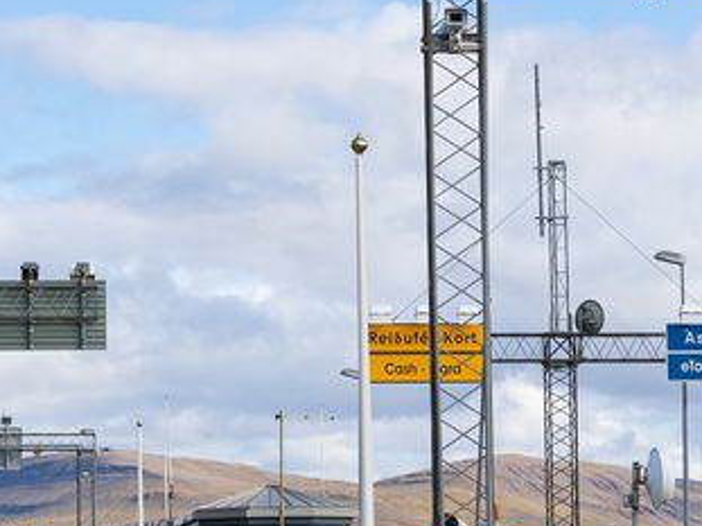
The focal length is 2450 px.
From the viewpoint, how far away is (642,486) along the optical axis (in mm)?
58476

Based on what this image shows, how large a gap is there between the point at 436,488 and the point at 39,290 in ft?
81.3

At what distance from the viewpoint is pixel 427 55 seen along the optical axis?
2628cm

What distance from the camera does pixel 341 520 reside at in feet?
121

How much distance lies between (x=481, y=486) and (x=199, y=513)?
29.0 ft

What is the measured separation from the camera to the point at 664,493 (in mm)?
53081

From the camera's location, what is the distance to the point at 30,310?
154 feet

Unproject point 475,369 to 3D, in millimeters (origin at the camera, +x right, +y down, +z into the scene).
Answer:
(1869, 1596, 36784)

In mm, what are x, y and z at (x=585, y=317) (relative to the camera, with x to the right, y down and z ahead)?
(6318, 1457, 65780)

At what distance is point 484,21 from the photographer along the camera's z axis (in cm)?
2710

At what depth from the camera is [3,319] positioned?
1840 inches

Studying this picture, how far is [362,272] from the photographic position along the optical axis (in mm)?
24565

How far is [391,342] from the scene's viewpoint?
151 feet

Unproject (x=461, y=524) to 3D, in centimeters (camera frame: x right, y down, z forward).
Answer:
(109, 258, 2399)
